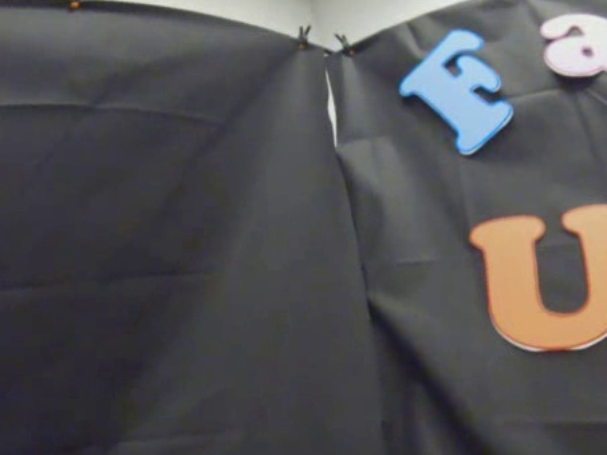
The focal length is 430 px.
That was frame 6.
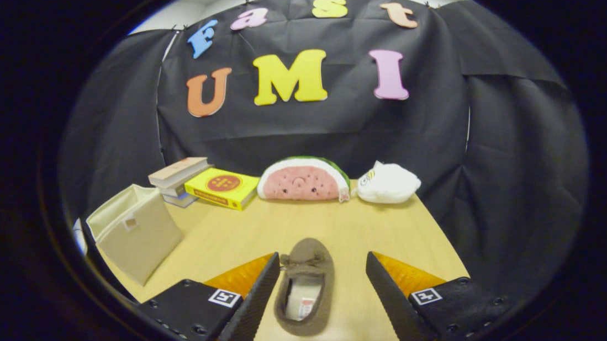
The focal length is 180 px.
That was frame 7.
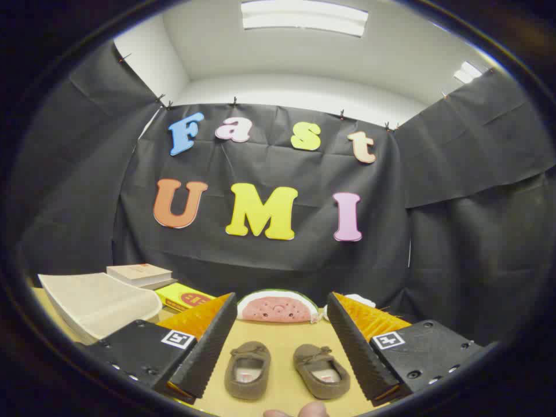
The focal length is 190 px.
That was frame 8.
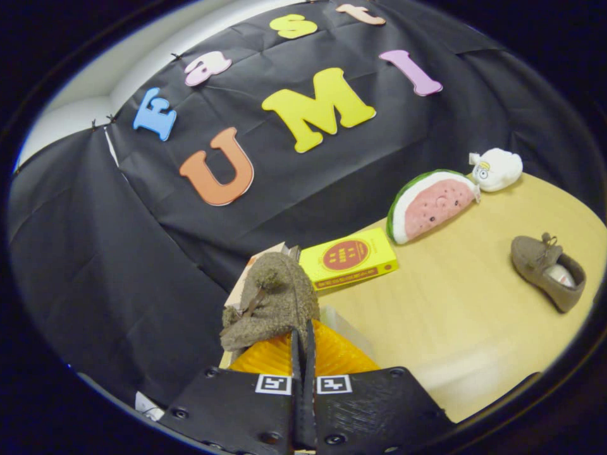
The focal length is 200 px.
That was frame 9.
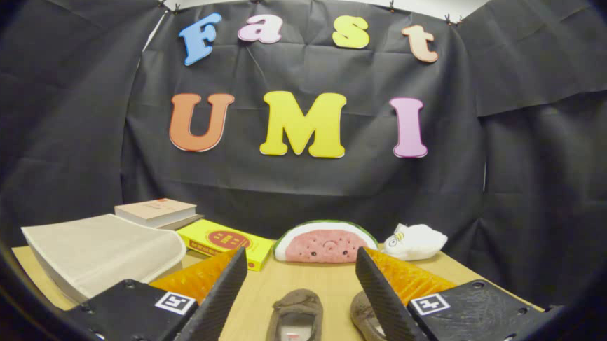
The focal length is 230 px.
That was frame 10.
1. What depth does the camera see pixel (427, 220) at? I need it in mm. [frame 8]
793
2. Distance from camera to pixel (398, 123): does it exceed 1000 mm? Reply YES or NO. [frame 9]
NO.
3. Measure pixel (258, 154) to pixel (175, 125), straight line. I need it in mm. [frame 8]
704
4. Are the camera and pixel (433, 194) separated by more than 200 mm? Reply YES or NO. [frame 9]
YES.
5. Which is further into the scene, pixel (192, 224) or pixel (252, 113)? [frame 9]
pixel (192, 224)
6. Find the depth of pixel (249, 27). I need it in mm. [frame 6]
1072
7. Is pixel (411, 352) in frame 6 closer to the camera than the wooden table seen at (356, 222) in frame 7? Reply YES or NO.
NO.
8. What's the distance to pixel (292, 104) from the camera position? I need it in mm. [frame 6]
1088
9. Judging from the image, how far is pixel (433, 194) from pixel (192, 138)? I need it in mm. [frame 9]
939
